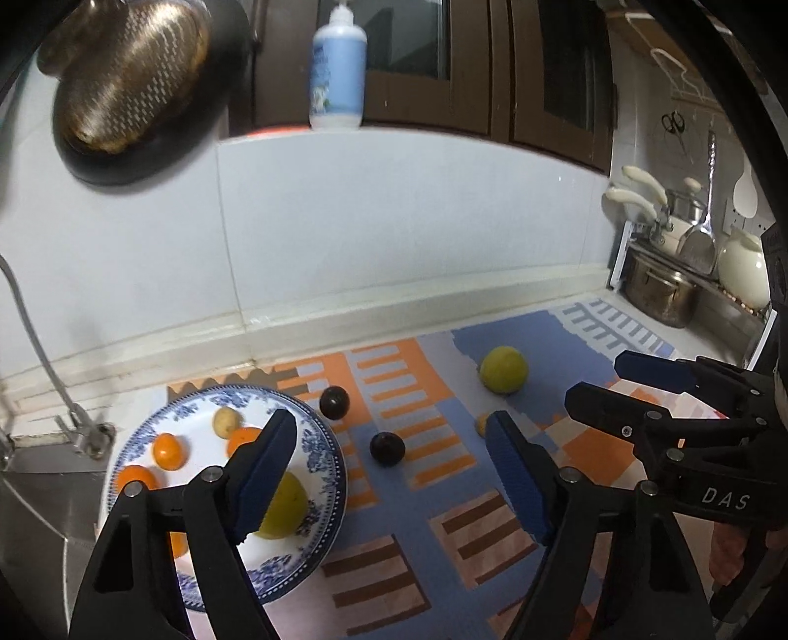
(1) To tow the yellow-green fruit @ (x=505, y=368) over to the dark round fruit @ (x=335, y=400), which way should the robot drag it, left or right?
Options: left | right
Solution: left
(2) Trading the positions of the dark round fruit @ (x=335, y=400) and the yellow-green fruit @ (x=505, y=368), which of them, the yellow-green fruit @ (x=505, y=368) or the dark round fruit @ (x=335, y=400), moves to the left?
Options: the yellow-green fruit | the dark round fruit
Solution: the yellow-green fruit
